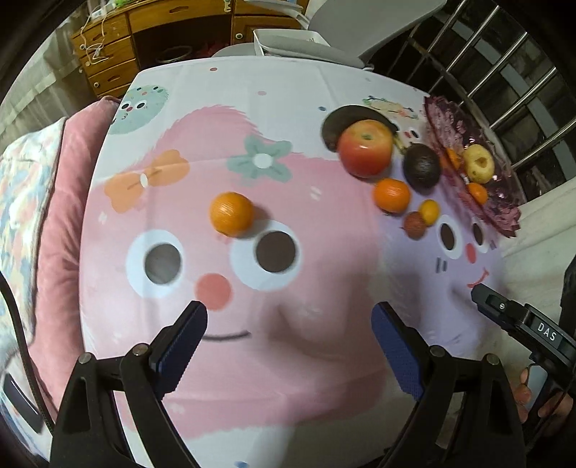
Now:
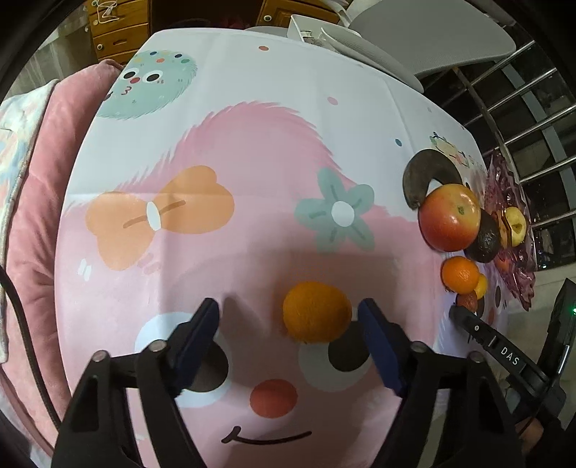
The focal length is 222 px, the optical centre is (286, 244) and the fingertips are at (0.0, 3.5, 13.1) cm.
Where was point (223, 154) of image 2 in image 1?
[183, 141]
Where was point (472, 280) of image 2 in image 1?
[402, 195]
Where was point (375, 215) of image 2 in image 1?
[292, 159]
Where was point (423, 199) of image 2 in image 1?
[335, 139]
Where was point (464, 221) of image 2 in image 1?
[371, 145]
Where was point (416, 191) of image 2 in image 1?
[327, 135]
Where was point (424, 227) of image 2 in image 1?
[343, 162]
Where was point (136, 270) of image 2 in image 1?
[132, 210]
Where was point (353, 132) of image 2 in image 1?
[277, 109]
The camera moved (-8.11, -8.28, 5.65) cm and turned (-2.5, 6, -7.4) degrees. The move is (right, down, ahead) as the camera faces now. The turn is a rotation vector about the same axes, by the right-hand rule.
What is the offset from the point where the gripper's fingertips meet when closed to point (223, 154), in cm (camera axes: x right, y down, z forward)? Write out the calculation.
In image 1: (183, 141)
Lens distortion: too large to triangulate
Depth: about 14.8 cm
Right of the camera: about -4.7 cm
Down from the camera: about -6.6 cm
From the fingertips = (right, down, depth) - fingertips = (-4.7, -6.6, 14.8) - (0.0, 3.5, 13.1) = (-4.7, -10.1, 1.7) cm
Between the fingers? no
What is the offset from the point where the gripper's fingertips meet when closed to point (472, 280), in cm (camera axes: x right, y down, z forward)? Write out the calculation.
In image 1: (402, 195)
Lens distortion: too large to triangulate
Depth: about 16.1 cm
Right of the camera: about 18.5 cm
Down from the camera: about 3.7 cm
From the fingertips = (right, down, depth) - fingertips = (18.5, 3.7, 16.1) - (0.0, 3.5, 13.1) = (18.5, 0.2, 3.0) cm
Between the fingers? no
